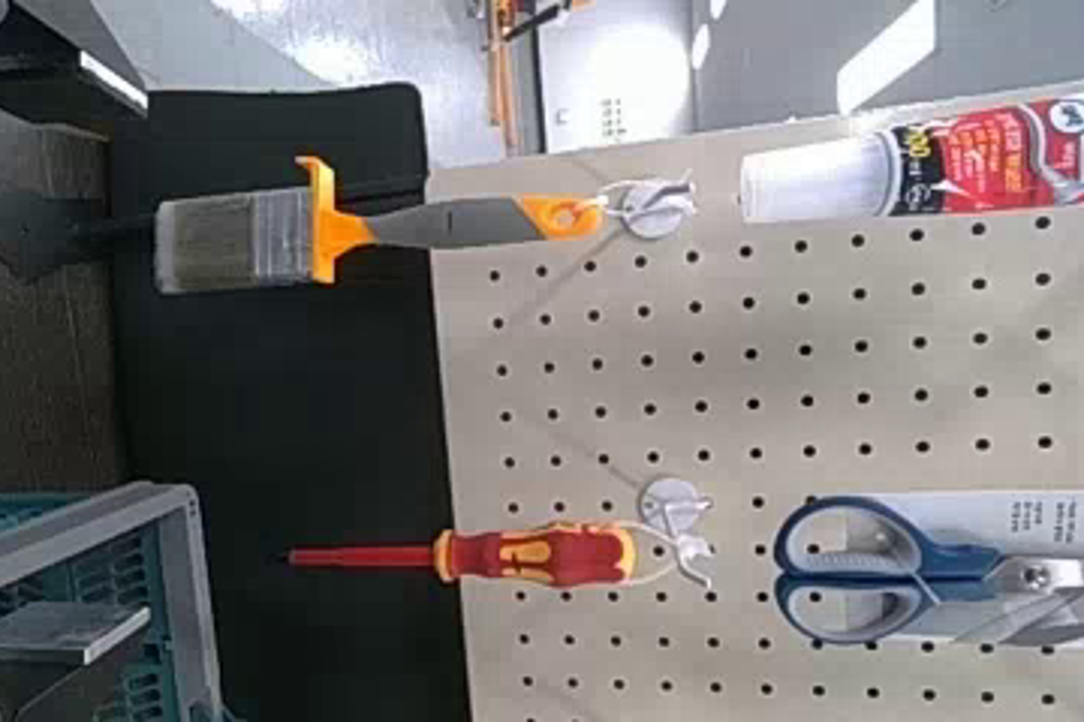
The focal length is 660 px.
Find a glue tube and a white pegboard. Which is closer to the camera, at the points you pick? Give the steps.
Glue tube: at (1001, 157), depth ~ 25.1 cm
White pegboard: at (772, 362), depth ~ 36.9 cm
Compare the depths: 25.1 < 36.9
Closer: glue tube
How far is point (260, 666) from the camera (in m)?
0.477
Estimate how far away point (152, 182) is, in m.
0.469
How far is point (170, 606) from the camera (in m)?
0.334
